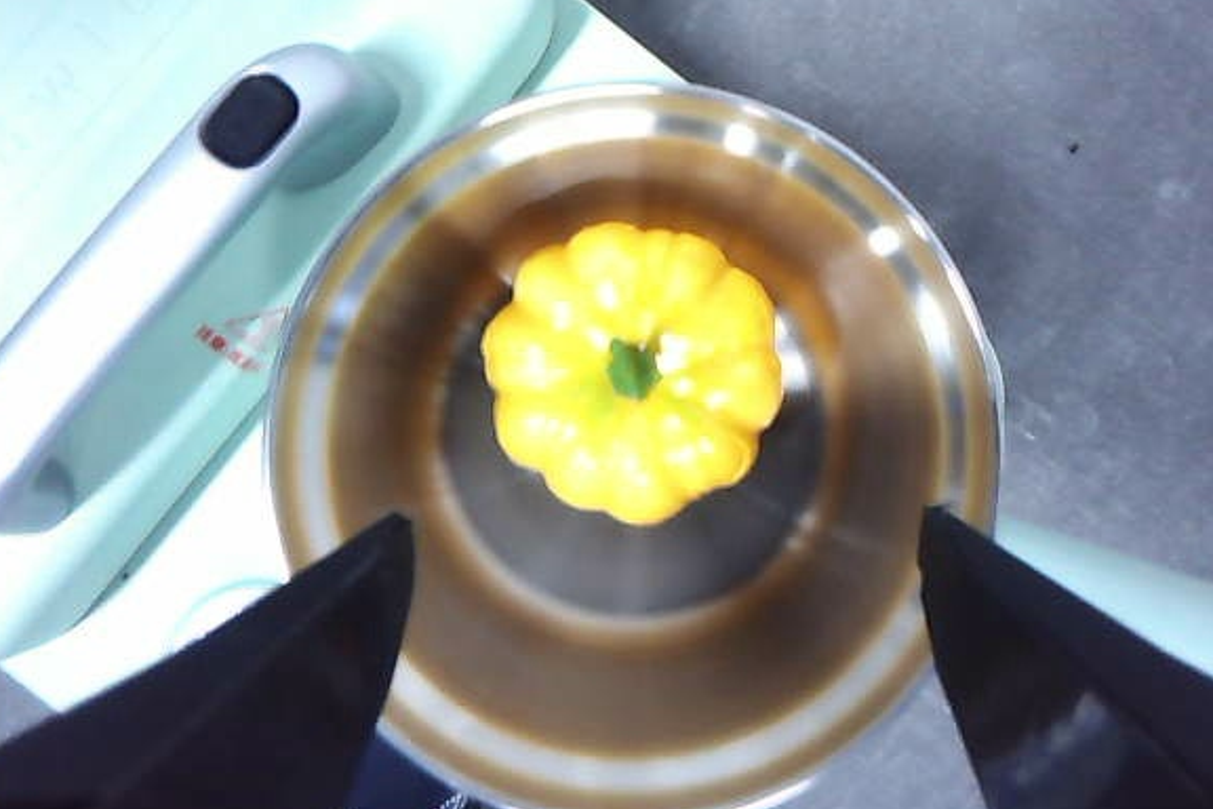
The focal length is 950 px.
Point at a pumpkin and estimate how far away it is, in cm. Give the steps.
Pixel: (632, 369)
Edge pixels: (563, 501), (703, 239)
Apparent size = sqrt((703 - 563)^2 + (501 - 239)^2) = 297 px
Actual size ≈ 7.6 cm
Depth = focal length * actual size / apparent size = 950 * 7.6 / 297 = 24.3 cm
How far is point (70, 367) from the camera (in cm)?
20.9
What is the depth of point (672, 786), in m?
0.196
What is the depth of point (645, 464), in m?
0.236
